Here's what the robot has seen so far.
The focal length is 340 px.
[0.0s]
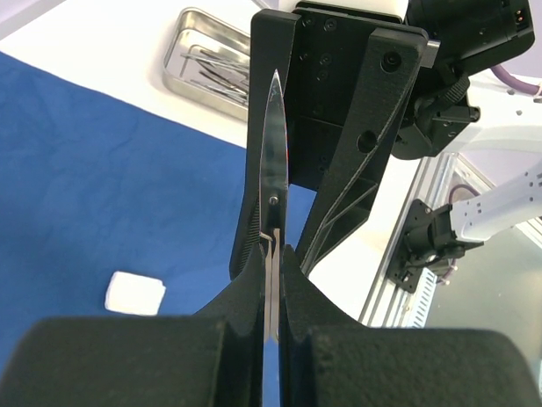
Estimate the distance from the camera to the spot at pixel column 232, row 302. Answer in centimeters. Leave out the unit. 8.6
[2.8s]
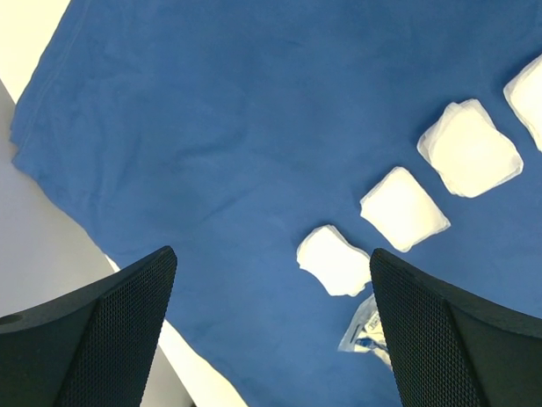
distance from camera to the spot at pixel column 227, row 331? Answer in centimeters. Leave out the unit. 43.7
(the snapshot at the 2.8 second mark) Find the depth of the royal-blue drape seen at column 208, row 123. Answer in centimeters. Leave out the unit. 33.4
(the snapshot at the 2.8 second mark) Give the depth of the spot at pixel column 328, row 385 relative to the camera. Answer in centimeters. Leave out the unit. 42.2
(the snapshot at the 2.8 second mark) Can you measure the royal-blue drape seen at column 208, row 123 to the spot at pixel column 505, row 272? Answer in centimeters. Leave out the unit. 30.7
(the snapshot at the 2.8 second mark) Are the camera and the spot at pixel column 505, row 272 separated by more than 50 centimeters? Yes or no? no
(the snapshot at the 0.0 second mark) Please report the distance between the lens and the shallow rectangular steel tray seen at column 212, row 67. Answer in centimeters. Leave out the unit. 62.3
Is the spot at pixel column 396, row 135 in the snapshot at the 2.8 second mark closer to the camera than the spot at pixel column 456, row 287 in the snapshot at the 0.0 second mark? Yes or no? yes
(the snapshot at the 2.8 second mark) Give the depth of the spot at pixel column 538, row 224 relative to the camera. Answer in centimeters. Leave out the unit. 27.8
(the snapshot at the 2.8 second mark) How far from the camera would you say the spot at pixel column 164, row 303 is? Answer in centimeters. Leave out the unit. 13.5
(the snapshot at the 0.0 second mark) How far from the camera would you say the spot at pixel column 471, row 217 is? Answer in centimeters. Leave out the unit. 52.9
